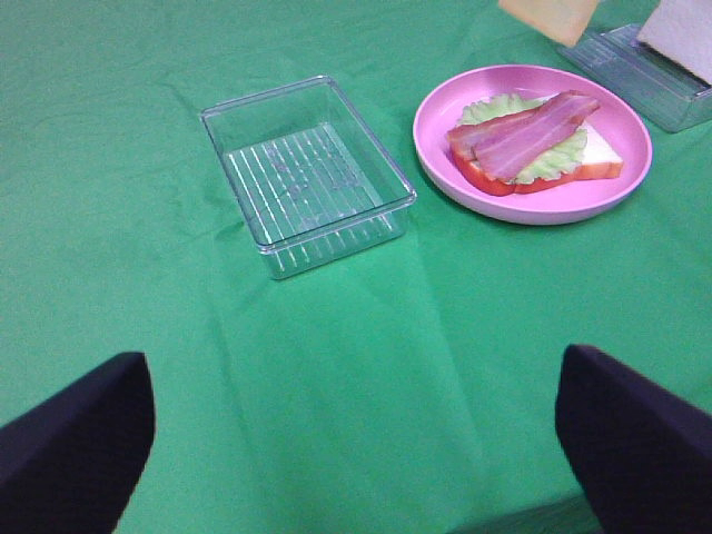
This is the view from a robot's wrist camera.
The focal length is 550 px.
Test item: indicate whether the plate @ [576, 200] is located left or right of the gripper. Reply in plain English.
That's right.
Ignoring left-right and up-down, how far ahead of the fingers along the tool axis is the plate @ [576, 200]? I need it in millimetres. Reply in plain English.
356 mm or so.
